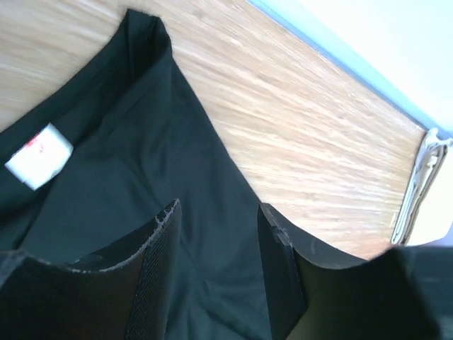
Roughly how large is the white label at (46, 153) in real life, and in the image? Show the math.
Physical span ≈ 3.6 cm
Opposite edges: (19, 178), (64, 138)
Span in the image = √((64 - 19)² + (178 - 138)²) = 60 px
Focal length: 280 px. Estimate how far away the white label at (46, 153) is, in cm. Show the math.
Depth = focal length × physical span / span in the image = 280 × 3.6 / 60 = 16.8 cm
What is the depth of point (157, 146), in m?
0.217
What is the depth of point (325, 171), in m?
0.367
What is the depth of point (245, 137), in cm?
26.9
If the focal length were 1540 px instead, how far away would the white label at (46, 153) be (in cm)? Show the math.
Depth = focal length × physical span / span in the image = 1540 × 3.6 / 60 = 92.4 cm
